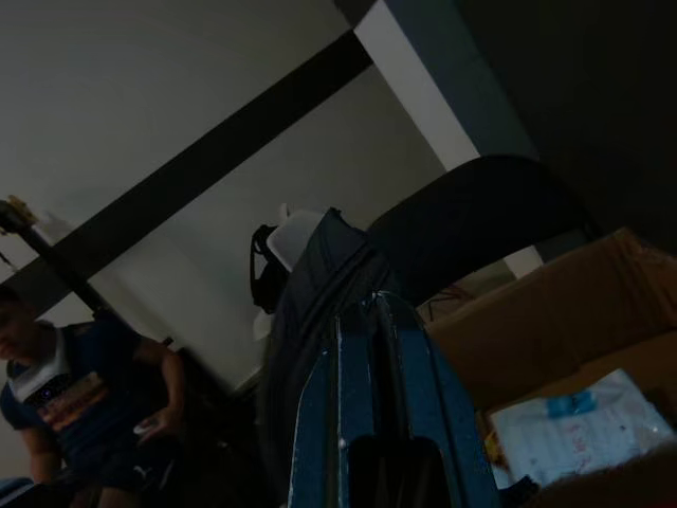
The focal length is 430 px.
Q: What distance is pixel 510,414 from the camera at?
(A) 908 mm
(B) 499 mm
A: B
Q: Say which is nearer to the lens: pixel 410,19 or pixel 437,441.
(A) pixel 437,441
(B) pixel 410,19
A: A
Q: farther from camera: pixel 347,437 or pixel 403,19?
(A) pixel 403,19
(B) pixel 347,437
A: A
